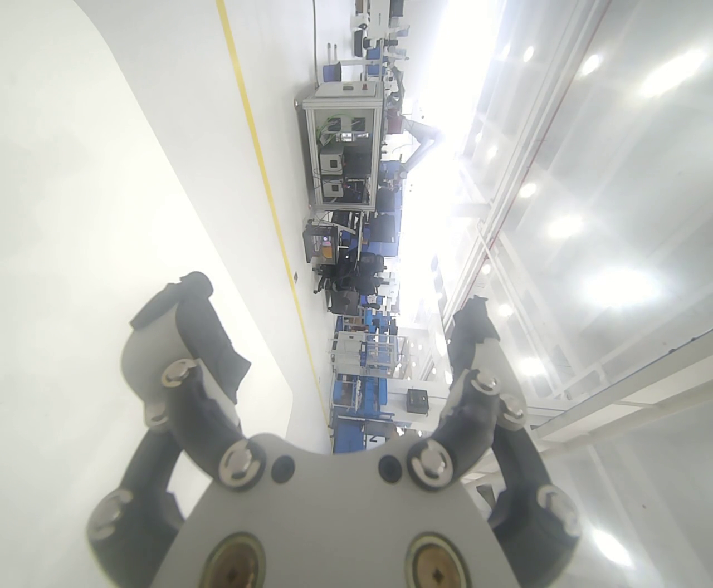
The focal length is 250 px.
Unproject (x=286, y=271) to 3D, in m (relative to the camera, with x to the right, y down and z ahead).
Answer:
(-0.580, -0.209, 2.525)

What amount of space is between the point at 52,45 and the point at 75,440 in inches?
12.89

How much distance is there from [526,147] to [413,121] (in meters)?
3.049

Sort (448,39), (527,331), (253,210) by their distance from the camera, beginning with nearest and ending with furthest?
(253,210) < (448,39) < (527,331)

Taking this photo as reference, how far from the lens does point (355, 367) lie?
5861mm

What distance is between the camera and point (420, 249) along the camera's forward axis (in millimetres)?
6099

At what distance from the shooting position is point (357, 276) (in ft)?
12.825

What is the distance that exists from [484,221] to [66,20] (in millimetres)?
6650

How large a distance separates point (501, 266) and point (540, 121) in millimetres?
2662

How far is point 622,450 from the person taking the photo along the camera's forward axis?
357.4 cm

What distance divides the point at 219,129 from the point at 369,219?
212.5 cm

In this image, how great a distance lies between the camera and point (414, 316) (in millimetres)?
6900

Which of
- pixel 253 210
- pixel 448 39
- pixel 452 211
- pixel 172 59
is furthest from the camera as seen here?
pixel 452 211

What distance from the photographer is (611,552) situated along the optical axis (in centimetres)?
321.4

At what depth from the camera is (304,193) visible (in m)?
2.919

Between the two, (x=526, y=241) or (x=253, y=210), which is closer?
(x=253, y=210)

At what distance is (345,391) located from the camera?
574.3cm

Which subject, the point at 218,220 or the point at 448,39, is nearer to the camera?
the point at 218,220

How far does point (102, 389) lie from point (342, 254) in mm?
3306

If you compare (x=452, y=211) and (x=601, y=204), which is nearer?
(x=601, y=204)

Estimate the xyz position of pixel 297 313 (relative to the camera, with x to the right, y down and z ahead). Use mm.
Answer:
(-543, 255, 2973)

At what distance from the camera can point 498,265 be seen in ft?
18.096

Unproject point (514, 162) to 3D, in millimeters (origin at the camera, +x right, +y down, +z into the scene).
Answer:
(3337, -2511, 4838)
